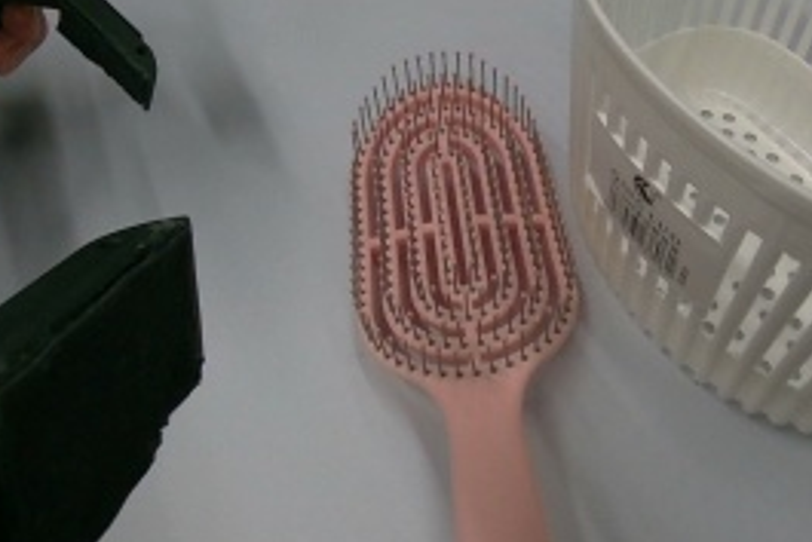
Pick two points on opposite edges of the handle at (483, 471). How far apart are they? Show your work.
Actual size ≈ 2.0 cm
Edges: (453, 475), (532, 467)
Size in pixels = sqrt((532 - 453)^2 + (475 - 467)^2) = 79 px
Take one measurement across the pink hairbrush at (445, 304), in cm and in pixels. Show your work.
Actual size ≈ 7.1 cm
Edges: (356, 304), (577, 304)
Size in pixels = 577 - 356 = 221 px
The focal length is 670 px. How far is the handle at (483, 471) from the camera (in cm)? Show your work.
Depth = focal length * actual size / size in pixels = 670 * 2.0 / 79 = 17.0 cm
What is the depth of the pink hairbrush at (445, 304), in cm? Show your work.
Depth = focal length * actual size / size in pixels = 670 * 7.1 / 221 = 21.5 cm
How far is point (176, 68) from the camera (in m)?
0.307
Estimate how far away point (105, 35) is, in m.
0.214
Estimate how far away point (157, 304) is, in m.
0.076
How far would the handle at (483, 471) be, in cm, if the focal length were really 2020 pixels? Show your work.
Depth = focal length * actual size / size in pixels = 2020 * 2.0 / 79 = 51.1 cm
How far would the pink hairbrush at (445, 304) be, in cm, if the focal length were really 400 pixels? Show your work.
Depth = focal length * actual size / size in pixels = 400 * 7.1 / 221 = 12.9 cm
